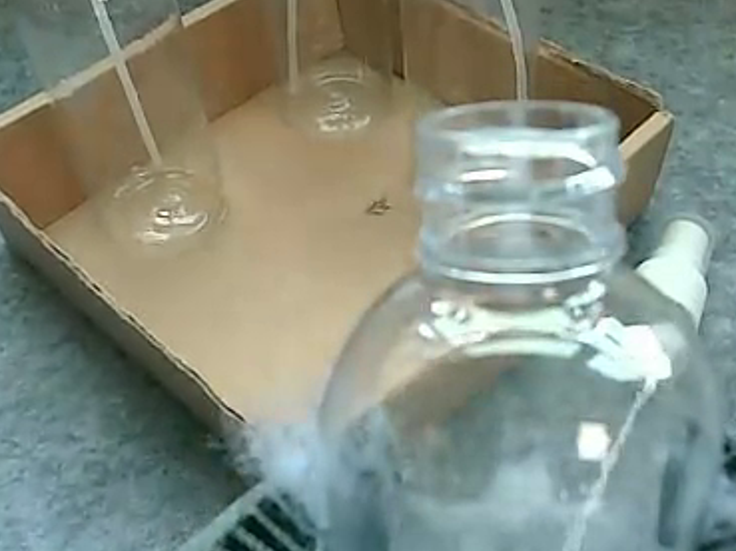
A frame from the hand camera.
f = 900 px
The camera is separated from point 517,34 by 26.6cm.
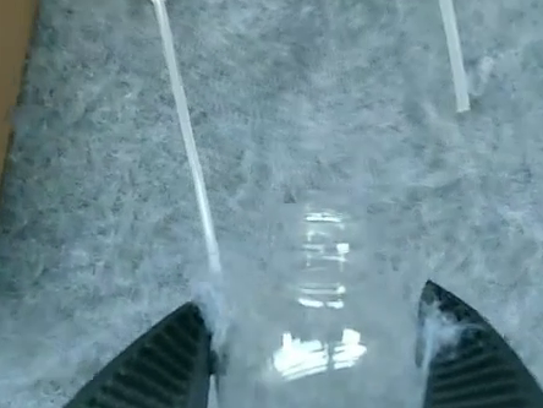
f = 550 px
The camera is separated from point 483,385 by 9.5cm.
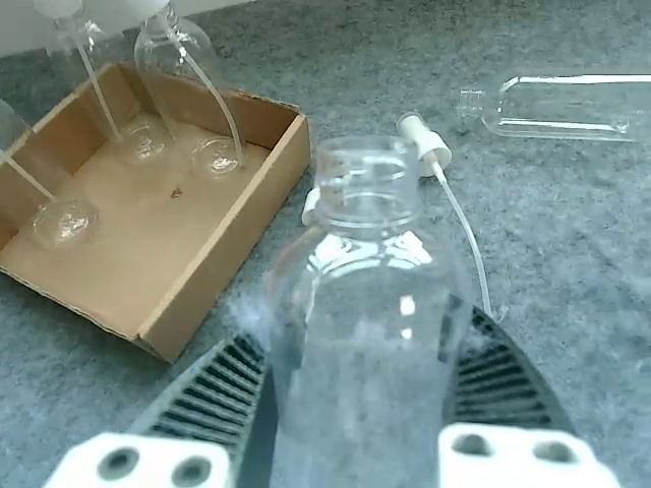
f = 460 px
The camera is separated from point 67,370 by 23.8cm.
